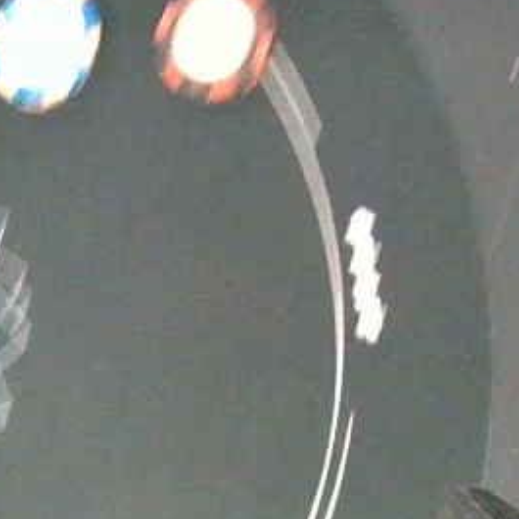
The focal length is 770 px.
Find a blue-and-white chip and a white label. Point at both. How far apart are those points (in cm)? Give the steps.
Blue-and-white chip: at (42, 40), depth ≈ 27.6 cm
White label: at (369, 310), depth ≈ 26.7 cm
Difference across the image ≈ 15.1 cm
Depth difference = 27.6 - 26.7 = 0.9 cm
Straight-line distance = sqrt(difference across the image^2 + depth difference^2) = sqrt(15.1^2 + 0.9^2) = 15.1 cm
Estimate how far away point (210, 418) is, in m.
0.268
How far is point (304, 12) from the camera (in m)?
0.279
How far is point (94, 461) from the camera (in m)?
0.271
